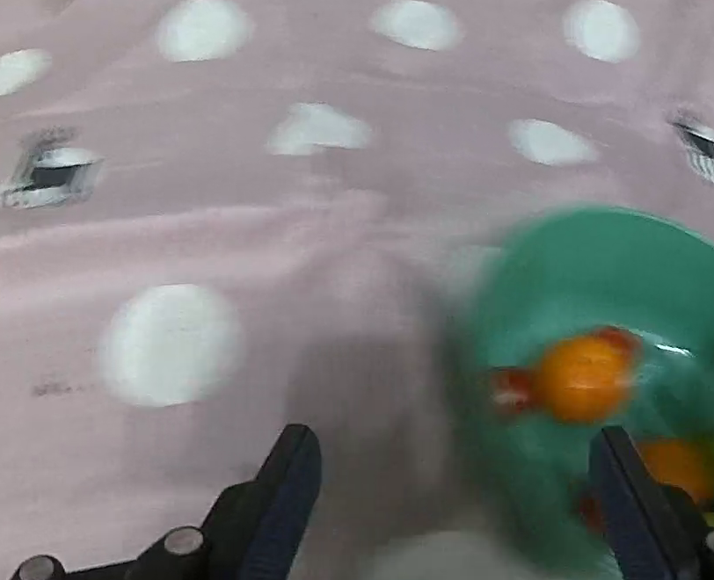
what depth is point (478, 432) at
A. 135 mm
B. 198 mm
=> B
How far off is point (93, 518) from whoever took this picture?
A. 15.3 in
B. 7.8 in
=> B
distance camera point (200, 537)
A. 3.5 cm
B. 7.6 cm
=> B
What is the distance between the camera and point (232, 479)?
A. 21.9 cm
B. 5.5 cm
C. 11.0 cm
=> A
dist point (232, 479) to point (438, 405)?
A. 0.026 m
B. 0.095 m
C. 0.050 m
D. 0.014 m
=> B
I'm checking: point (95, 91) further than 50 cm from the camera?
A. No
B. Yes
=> A
